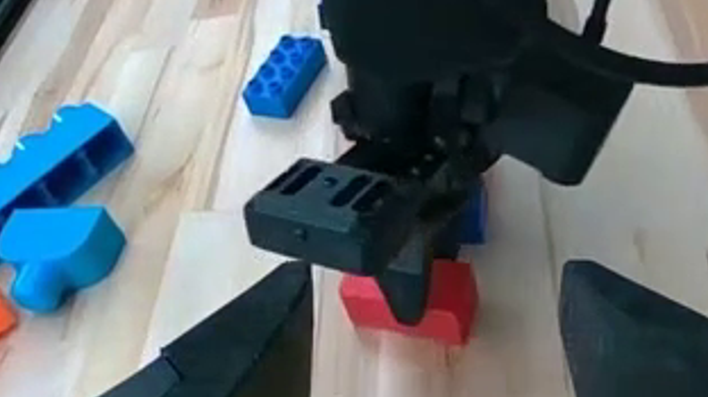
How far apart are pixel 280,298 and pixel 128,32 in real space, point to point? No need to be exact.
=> Close to 58 cm.
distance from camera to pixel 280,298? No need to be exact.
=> Around 9 cm.
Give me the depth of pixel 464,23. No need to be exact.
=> Roughly 20 cm from the viewpoint.
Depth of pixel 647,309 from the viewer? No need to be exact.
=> Estimated at 9 cm.
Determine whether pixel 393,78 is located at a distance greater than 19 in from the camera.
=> no
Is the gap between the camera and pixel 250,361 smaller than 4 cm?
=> no
